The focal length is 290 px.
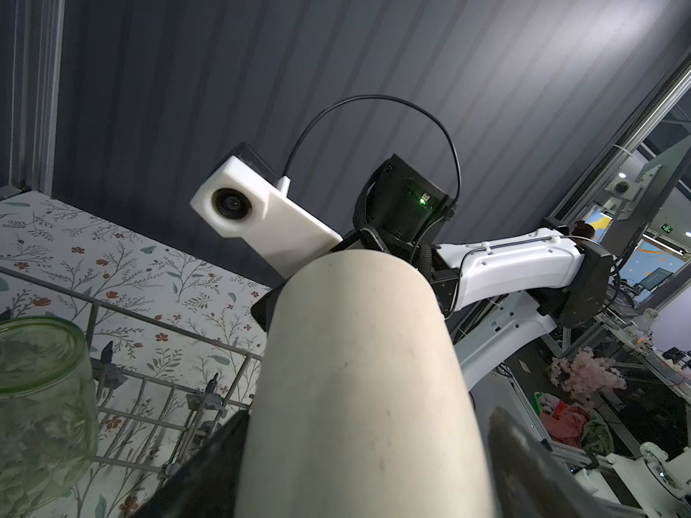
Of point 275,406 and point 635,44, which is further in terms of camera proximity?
point 635,44

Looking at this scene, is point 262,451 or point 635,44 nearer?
point 262,451

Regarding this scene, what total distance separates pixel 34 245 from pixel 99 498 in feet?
1.259

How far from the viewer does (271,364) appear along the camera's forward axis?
0.298 feet

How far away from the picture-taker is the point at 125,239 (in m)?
0.593

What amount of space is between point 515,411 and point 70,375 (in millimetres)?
909

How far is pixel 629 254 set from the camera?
1.505 feet

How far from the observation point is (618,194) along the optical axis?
0.605 metres

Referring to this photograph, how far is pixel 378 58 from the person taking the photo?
0.518 meters

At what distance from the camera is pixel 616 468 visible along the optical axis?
0.728 m

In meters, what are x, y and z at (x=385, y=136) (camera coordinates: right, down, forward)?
(0.084, -0.231, 0.578)

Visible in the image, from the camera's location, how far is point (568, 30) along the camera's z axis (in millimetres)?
495

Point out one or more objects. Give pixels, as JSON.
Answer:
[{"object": "green cup", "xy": [22, 403]}]

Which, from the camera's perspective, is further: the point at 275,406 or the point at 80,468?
the point at 80,468

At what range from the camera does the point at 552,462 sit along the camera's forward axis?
0.218 ft

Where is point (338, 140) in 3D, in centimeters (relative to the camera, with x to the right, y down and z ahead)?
(-1.1, -22.2, 58.2)

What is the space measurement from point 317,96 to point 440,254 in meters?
0.396

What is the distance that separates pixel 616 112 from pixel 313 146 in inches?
24.94
